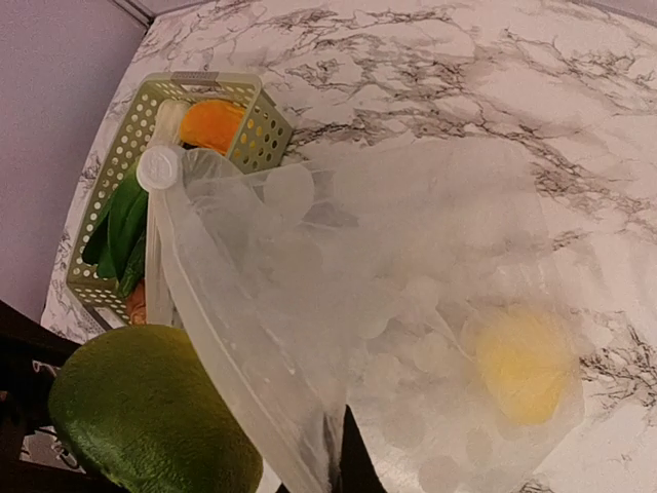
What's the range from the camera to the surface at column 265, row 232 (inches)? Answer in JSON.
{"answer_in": 12.0}

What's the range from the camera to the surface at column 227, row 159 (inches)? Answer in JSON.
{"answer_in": 11.7}

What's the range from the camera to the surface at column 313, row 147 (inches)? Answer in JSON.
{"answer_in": 13.9}

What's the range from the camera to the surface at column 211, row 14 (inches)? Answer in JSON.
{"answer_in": 19.1}

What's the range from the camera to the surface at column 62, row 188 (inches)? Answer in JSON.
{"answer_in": 22.7}

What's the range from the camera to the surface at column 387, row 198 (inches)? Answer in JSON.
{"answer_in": 11.8}

